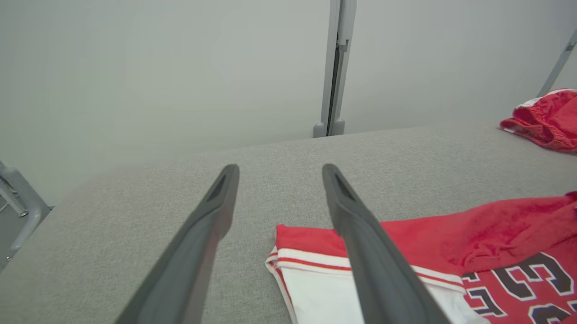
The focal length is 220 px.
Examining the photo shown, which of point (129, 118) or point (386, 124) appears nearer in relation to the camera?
point (129, 118)

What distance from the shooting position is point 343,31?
650 millimetres

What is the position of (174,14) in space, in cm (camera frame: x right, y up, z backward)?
(-27.8, 35.0, -53.4)

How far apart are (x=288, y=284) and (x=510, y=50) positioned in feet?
3.80

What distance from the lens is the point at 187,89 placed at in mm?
638

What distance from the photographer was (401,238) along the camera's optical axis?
239 mm

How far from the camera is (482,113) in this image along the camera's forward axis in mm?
931

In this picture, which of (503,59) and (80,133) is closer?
(80,133)

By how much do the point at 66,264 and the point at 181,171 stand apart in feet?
0.62

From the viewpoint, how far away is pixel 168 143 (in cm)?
72.0

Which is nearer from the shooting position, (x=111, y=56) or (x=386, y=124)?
(x=111, y=56)

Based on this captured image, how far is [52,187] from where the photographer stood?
2.349 feet

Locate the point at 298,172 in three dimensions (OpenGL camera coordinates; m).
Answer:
(0.019, -0.029, -0.356)

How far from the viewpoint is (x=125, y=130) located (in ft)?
2.18

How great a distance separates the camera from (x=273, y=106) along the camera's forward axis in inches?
28.48

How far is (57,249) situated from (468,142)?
681mm

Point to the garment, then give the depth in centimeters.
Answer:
[487,239], 23.2 centimeters

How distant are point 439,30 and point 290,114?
55.9 cm
